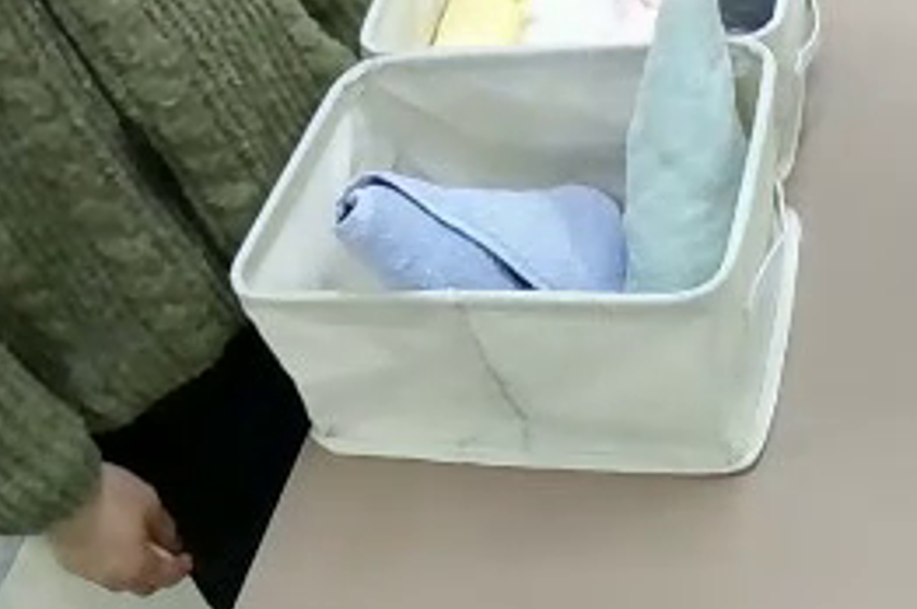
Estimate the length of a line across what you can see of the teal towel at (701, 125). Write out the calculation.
Physical size ≈ 6.0 cm
Edges: (632, 122), (741, 127)
Size in pixels = √((741 - 632)² + (127 - 122)²) = 109 px
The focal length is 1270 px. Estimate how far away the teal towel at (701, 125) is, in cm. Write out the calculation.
Distance from the camera = focal length · physical size / size in pixels = 1270 · 6.0 / 109 = 69.9 cm
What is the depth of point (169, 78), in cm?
70.4
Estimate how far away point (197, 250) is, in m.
0.756
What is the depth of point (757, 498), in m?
0.683
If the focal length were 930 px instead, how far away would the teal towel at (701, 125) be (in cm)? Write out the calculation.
Distance from the camera = focal length · physical size / size in pixels = 930 · 6.0 / 109 = 51.2 cm
